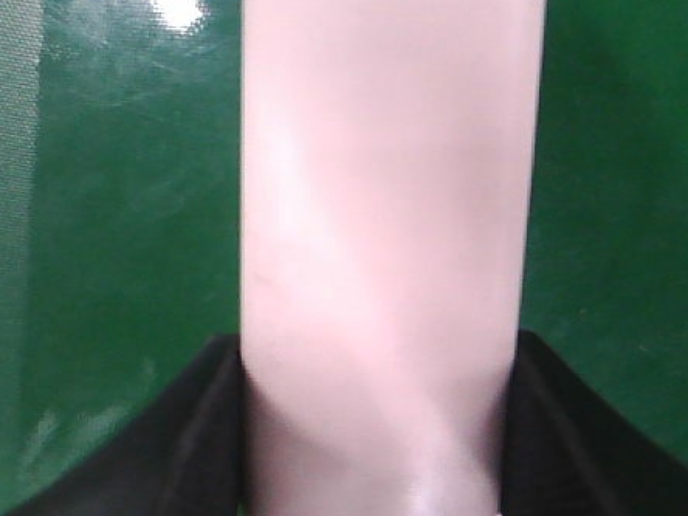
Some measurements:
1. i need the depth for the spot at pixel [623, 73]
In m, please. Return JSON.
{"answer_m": 0.206}
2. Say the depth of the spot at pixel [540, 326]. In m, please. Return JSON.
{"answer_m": 0.230}
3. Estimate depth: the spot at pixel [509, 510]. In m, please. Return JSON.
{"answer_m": 0.113}
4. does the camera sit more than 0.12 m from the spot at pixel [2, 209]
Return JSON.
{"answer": true}
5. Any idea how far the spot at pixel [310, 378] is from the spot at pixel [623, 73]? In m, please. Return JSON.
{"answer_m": 0.146}
